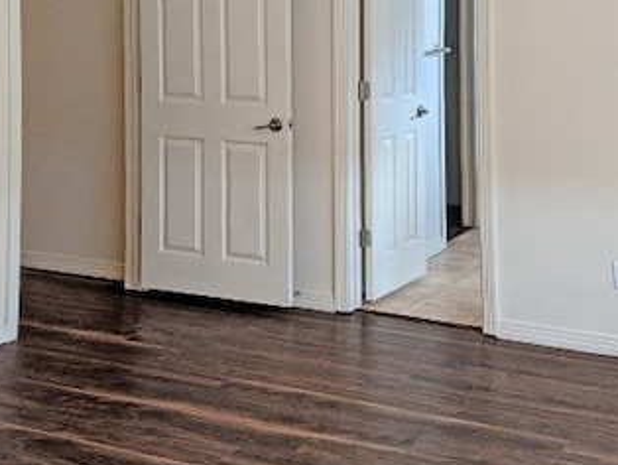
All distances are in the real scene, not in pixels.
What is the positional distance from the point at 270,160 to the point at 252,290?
64 centimetres

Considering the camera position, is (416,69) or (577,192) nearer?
(577,192)

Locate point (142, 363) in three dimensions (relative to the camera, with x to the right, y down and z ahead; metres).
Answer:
(-0.67, 0.53, 4.67)

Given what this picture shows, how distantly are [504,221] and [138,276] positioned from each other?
1993 millimetres

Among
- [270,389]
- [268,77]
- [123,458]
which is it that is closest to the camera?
[123,458]

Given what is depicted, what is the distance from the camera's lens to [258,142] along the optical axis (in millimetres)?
5369

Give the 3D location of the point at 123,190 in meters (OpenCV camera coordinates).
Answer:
(-0.97, -0.22, 5.99)

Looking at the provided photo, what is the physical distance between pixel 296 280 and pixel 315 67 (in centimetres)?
103

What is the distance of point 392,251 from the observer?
18.8ft

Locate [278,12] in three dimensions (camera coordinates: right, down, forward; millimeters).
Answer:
(-142, -1018, 5216)

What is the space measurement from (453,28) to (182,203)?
9.44ft

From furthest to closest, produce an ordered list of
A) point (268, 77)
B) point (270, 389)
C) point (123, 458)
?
point (268, 77)
point (270, 389)
point (123, 458)

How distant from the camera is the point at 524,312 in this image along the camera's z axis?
492 cm

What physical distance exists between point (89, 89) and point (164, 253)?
3.32ft

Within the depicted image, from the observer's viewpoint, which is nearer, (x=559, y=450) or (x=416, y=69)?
(x=559, y=450)

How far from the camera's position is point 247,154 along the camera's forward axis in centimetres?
541

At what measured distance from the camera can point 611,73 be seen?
4569 mm

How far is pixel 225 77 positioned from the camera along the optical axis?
5.39 meters

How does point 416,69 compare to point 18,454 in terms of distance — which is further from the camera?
point 416,69

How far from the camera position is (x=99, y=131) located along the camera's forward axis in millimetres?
6021

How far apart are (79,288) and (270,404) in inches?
82.4

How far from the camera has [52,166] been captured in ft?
20.4

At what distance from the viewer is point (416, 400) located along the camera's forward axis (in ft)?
13.7
